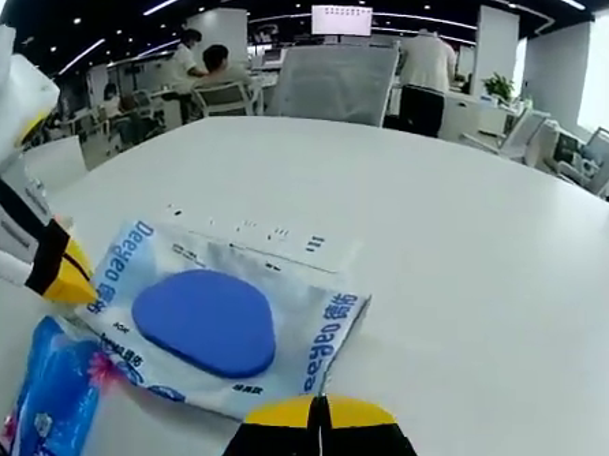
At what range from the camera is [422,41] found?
1.849 metres

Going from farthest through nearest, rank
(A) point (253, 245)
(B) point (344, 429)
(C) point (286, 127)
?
(C) point (286, 127)
(A) point (253, 245)
(B) point (344, 429)

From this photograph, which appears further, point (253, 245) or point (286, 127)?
point (286, 127)

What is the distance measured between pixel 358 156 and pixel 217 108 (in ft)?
7.756

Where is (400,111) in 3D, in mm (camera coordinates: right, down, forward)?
(737, -936, 2053)

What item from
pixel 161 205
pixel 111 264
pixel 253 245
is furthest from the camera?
pixel 161 205

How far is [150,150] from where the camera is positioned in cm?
68.0

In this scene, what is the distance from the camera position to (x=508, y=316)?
0.686 ft

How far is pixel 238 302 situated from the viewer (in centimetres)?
19.9

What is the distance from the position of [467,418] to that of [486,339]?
77mm

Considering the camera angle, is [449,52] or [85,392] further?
[449,52]

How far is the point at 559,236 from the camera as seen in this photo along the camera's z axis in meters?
0.325

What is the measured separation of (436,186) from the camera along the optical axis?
43.7 cm

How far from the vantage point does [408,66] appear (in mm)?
1993

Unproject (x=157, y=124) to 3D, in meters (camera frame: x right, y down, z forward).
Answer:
(-2.263, -1.673, 3.894)

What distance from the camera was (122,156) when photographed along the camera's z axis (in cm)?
69.0

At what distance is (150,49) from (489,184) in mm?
5739

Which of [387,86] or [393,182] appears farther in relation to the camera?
[387,86]

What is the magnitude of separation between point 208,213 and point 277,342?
23.5 centimetres

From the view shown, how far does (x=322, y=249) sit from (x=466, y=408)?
202 mm

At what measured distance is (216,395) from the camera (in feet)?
0.490

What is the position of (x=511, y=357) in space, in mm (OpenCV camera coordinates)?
(169, 99, 173)

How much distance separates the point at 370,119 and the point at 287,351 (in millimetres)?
803
